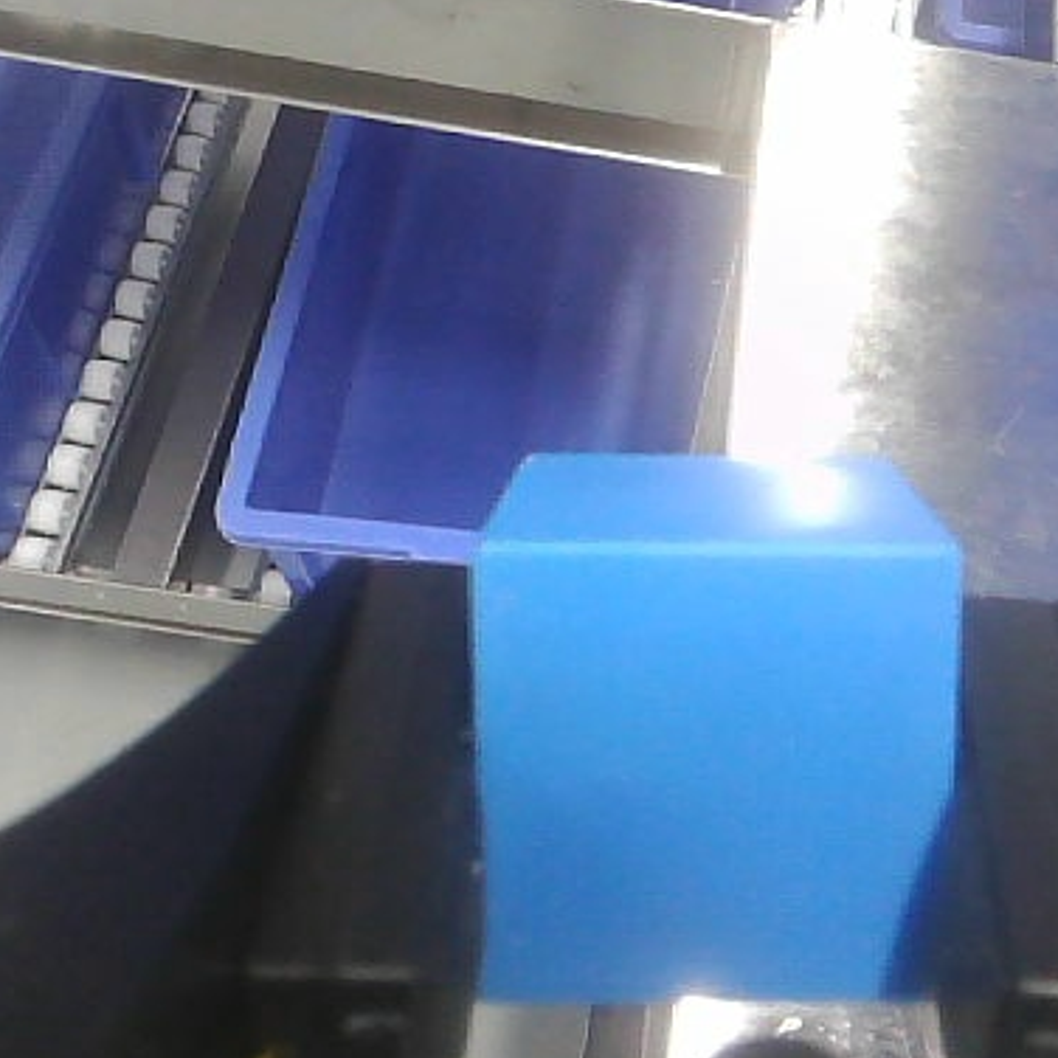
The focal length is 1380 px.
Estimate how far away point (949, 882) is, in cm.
9.5
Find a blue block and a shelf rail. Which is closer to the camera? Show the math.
Blue block: pixel (713, 724), depth ≈ 9.3 cm
Shelf rail: pixel (294, 18), depth ≈ 55.4 cm
Depths: 9.3 < 55.4
Closer to the camera: blue block
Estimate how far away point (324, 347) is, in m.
0.942
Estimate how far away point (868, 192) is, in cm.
45.6
